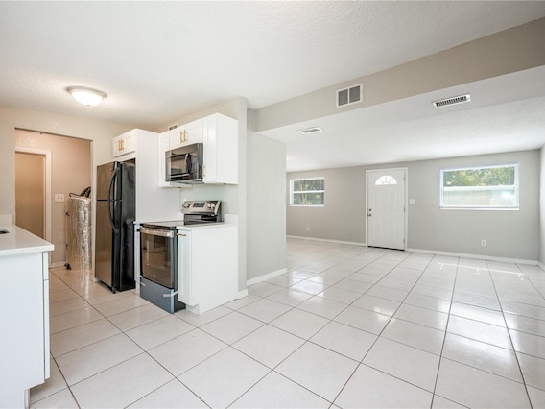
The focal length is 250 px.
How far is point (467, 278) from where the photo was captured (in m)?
3.79

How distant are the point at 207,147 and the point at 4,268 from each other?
196 centimetres

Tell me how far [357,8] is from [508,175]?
18.0ft

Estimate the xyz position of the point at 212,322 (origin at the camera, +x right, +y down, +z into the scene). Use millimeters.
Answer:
(-582, 1155, 2453)

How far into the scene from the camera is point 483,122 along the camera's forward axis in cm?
331

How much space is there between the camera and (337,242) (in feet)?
24.2

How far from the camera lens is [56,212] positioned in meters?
4.62

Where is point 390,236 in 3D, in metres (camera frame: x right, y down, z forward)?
(3.16, 0.85, 6.40)

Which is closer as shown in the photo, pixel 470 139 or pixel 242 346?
pixel 242 346

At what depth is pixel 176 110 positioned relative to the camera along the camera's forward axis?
3.57 meters

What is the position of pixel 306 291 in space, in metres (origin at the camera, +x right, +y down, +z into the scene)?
(0.46, 1.16, 3.28)

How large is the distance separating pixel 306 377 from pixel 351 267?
316cm

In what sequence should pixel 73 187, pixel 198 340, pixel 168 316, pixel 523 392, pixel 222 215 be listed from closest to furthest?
pixel 523 392, pixel 198 340, pixel 168 316, pixel 222 215, pixel 73 187

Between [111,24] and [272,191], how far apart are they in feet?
8.39

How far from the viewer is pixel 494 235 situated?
196 inches

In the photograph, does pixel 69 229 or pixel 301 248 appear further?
pixel 301 248

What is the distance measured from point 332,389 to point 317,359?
301 millimetres

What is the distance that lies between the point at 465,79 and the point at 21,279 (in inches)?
132

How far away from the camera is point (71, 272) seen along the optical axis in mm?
4310

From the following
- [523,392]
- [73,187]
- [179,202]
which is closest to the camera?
[523,392]

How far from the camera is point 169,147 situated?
3458 mm

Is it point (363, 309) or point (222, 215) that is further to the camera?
point (222, 215)

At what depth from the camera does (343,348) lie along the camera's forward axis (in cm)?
196
